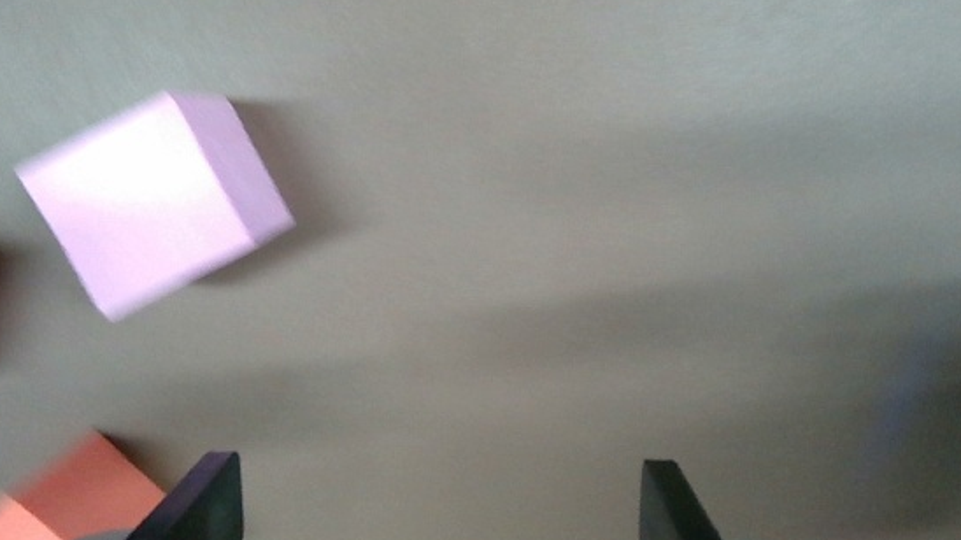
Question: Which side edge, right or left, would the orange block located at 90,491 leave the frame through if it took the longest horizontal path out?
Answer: right

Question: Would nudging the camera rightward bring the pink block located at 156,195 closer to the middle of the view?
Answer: no

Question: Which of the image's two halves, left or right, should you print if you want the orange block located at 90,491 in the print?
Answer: left

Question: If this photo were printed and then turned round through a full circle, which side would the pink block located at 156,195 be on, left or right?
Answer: left

